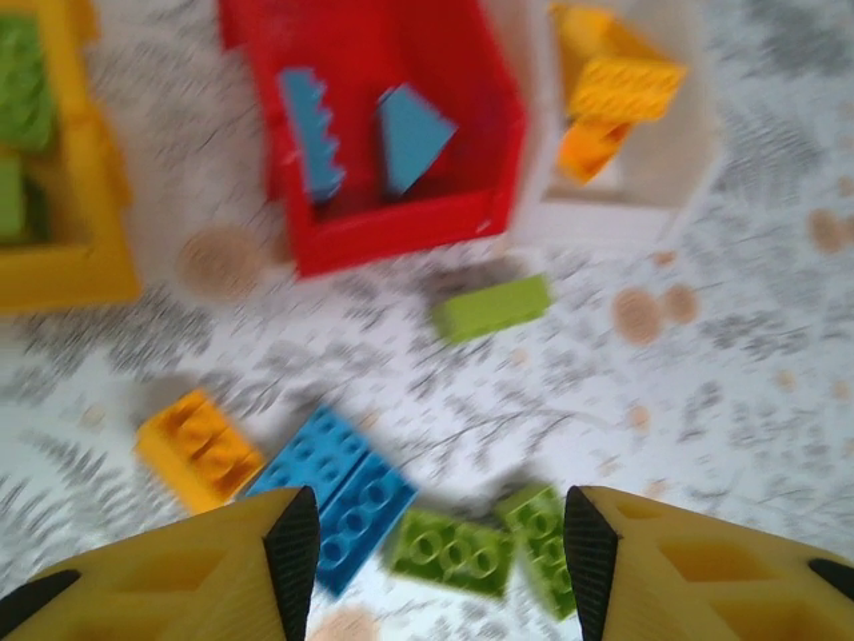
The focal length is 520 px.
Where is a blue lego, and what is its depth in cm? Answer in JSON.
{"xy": [416, 132], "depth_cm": 27.8}
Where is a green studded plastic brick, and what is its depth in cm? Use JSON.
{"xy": [434, 548], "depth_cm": 25.7}
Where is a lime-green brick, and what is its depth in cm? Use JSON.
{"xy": [531, 513], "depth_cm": 27.8}
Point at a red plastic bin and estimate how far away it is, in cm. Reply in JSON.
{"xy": [366, 47], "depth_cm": 31.3}
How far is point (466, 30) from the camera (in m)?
0.255
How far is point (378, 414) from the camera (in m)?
0.280
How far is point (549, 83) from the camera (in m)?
0.258
